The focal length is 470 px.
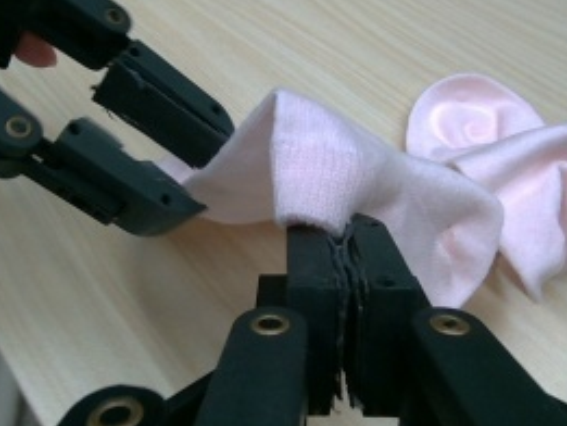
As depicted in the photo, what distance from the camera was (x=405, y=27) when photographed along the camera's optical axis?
0.975 ft

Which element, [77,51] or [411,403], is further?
[77,51]

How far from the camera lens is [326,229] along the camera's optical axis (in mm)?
91

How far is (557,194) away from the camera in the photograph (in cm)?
17.3

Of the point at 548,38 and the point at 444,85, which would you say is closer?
the point at 444,85

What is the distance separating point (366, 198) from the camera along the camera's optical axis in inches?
3.81

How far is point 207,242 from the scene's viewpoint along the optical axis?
8.37 inches

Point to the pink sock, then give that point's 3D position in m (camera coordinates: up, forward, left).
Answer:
(353,179), at (0.007, 0.094, -0.014)

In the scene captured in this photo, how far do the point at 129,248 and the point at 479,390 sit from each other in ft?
0.593

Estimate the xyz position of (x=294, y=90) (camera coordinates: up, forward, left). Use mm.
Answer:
(69, 266, -6)

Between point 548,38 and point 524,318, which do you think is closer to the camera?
point 524,318

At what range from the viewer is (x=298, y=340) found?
0.212 feet

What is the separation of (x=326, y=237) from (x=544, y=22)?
295 millimetres

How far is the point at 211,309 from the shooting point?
195 mm

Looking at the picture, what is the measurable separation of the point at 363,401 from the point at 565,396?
0.145 m

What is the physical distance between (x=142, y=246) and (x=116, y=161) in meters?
0.095

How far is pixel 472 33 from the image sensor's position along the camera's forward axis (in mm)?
295

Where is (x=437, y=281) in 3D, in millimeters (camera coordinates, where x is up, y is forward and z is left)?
(-23, 155, -51)
